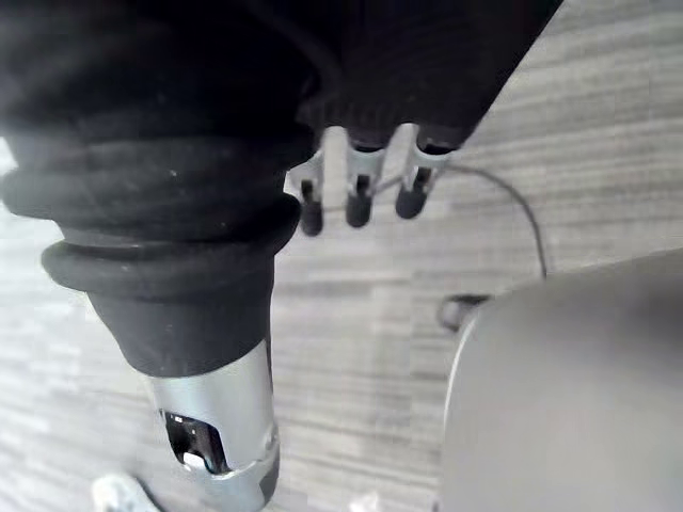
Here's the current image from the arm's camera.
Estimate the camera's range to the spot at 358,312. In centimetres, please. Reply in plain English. The spot at 358,312 lies at roughly 62.9 cm from the camera.
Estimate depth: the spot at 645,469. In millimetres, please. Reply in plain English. The spot at 645,469 sits 124 mm from the camera.
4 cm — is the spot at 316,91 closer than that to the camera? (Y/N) N
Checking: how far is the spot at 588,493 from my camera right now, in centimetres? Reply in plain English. The distance from the camera to the spot at 588,493 is 13.2 cm.
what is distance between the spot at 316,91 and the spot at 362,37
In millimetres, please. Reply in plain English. The real-world distance between the spot at 316,91 and the spot at 362,37 is approximately 13 mm.
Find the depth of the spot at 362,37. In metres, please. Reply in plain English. From the viewpoint of this photo, the spot at 362,37 is 0.061 m away.
